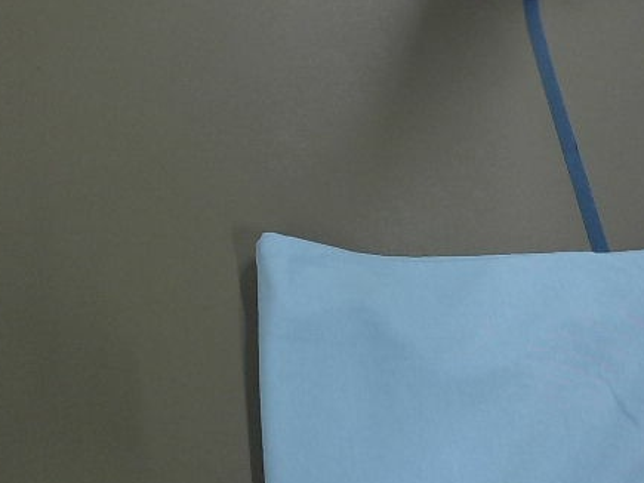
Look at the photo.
In this picture, how far from the camera is the surface at (133, 24)? Measure in cm. A rough figure will do. About 36 cm
Give the 3D distance separating the surface at (483, 185) and the surface at (133, 24). Measure in cm. A rough figure will do. About 20 cm
How far into the scene is the surface at (191, 184), counting from the camera? Measure in cm. A rough figure will do. About 33 cm
